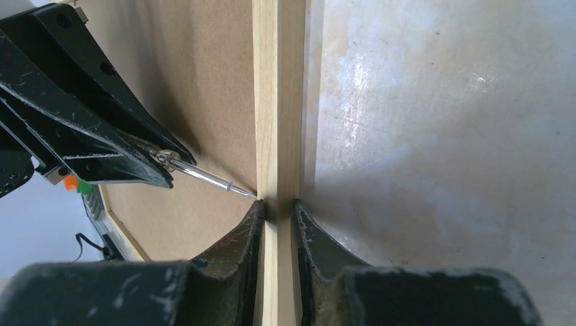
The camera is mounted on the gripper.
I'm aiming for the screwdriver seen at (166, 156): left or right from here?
left
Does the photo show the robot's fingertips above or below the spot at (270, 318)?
above
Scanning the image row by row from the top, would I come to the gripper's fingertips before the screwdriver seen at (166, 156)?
no
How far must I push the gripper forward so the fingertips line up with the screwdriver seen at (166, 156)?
around 4.4cm
